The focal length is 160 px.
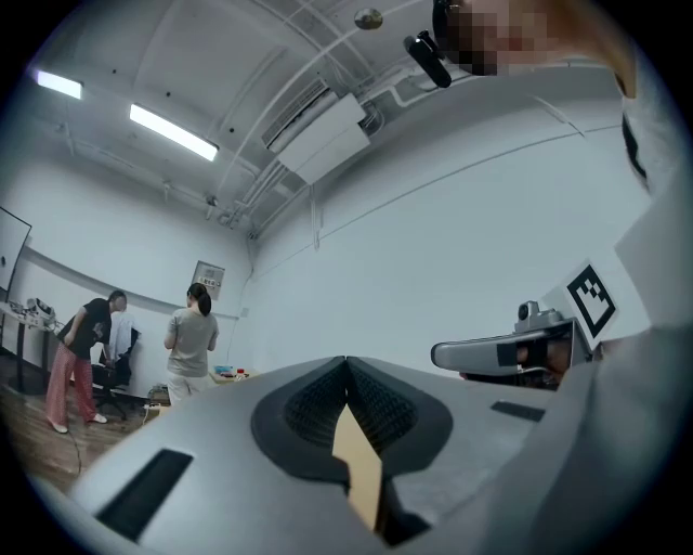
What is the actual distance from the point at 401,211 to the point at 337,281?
752 millimetres

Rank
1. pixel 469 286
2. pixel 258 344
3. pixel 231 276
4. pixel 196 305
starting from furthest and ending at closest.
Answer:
pixel 231 276 → pixel 258 344 → pixel 196 305 → pixel 469 286

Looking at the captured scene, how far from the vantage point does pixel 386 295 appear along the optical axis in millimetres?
1051

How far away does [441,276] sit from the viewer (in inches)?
33.99

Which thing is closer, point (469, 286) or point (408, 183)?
point (469, 286)

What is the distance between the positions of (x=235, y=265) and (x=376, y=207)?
8.410 feet

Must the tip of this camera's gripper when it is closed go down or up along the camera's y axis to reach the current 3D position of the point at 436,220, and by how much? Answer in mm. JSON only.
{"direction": "up", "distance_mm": 425}

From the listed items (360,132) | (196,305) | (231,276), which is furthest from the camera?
(231,276)

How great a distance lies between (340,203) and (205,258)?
2325 mm

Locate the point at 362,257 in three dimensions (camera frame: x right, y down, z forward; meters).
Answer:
(0.131, -0.151, 1.268)

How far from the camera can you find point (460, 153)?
0.949 m

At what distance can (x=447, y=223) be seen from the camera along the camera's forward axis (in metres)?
0.915

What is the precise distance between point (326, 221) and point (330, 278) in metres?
0.706

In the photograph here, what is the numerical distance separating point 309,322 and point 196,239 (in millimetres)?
2422

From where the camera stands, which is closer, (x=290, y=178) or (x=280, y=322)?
(x=280, y=322)

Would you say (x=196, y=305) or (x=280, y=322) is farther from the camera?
(x=280, y=322)

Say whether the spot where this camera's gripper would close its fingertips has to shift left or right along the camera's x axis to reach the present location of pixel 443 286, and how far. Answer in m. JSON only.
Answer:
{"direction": "right", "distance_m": 0.545}

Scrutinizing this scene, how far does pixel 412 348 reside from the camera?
2.786ft

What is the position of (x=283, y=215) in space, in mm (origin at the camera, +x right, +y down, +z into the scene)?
(-1014, -1004, 2476)

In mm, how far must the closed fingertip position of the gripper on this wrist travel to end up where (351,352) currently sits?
1081

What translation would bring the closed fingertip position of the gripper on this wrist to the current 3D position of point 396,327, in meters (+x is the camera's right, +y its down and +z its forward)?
(0.303, 0.258, 0.832)

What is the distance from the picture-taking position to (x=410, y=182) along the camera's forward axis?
3.871ft

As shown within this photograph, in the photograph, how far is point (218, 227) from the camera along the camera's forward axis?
2417mm

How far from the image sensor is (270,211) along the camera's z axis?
261.2cm

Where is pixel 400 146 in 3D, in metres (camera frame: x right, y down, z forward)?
(0.566, -1.347, 1.386)

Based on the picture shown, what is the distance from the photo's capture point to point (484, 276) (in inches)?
28.08

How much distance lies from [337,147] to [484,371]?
1.923 m
